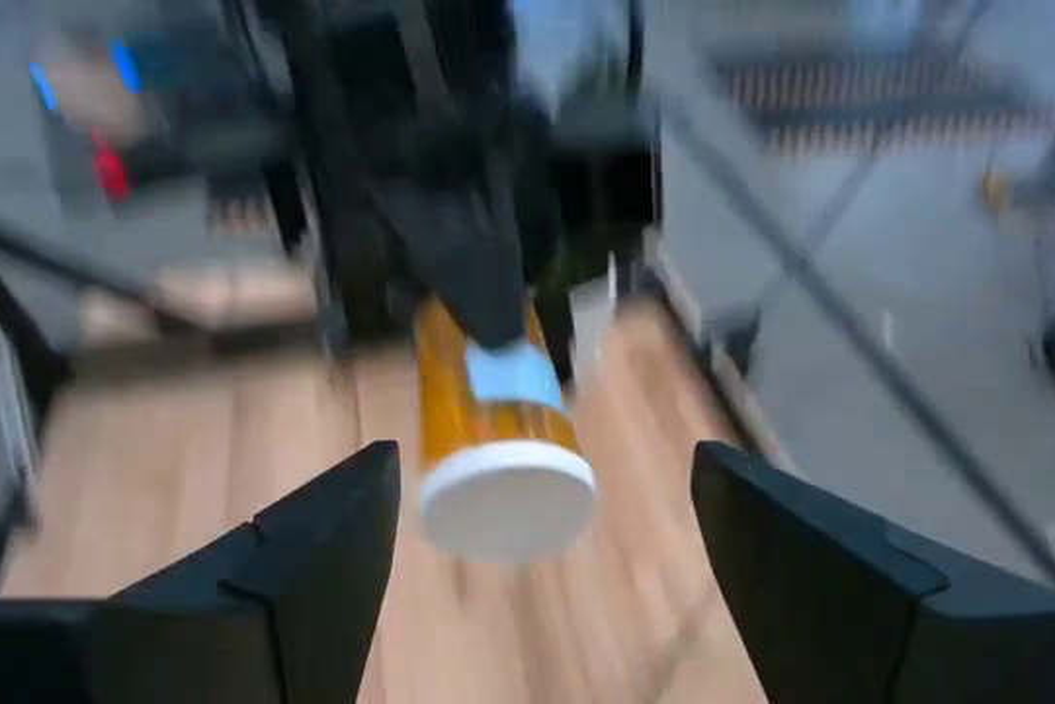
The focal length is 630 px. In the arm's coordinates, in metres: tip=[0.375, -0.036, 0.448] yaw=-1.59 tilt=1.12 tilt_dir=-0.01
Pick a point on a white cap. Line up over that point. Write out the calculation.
White cap: at (503, 497)
Going straight down, the gripper lands: below the image
Gap right in the image ≈ -0.008 m
Gap up in the image ≈ 0.018 m
Image right, in the arm's axes = (cos(yaw), sin(yaw)) = (cos(-1.59), sin(-1.59)) = (-0.019, -1.000)
Image up, in the arm's axes = (-sin(yaw), cos(yaw)) = (1.000, -0.019)
Move = gap right × image right + gap up × image up = -0.008 × (-0.019, -1.000) + 0.018 × (1.000, -0.019) = (0.018, 0.008) m
Goal = tip + move = (0.375, -0.036) + (0.018, 0.008) = (0.393, -0.028) m
Distance to move = √(0.018² + 0.008²) = 0.01970 m
Lined up already (within 0.02 m)? 0.01970 < 0.02, so yes
